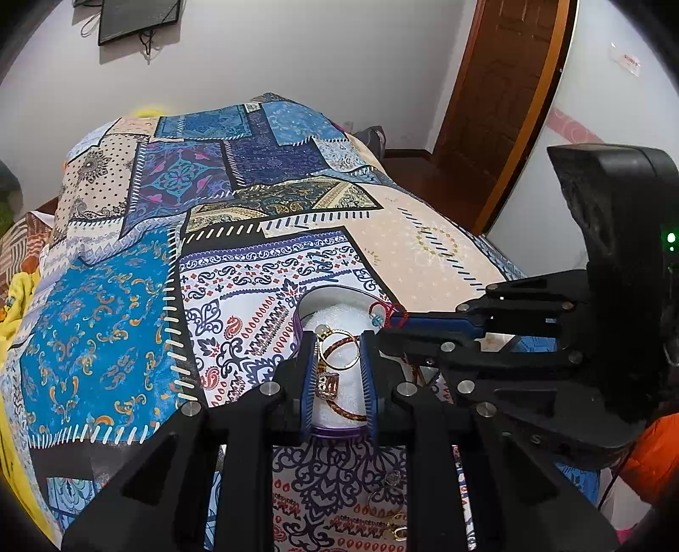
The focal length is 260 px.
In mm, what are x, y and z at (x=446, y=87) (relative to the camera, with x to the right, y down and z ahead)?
(847, -1486, 1571)

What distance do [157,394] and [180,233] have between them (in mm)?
166

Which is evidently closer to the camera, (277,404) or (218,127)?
(277,404)

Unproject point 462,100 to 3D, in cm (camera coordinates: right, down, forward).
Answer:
(93.3, -132.2, 151.1)

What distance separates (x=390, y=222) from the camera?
312 mm

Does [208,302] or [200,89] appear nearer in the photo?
[208,302]

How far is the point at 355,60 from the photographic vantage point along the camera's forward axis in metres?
1.179

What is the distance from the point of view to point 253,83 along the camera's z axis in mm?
1049

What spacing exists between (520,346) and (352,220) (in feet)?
0.740

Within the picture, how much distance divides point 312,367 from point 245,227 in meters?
0.194

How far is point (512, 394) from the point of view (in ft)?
0.239

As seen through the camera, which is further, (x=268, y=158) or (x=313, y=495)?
(x=268, y=158)

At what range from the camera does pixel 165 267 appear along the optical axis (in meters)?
0.212

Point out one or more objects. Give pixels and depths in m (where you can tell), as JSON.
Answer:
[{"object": "gold ring", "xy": [328, 384]}, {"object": "round purple-rimmed box", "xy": [335, 433], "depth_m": 0.112}]

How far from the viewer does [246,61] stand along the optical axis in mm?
926

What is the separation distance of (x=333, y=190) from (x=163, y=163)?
36.6cm

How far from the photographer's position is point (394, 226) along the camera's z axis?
1.005 ft

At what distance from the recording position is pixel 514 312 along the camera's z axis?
0.384 feet
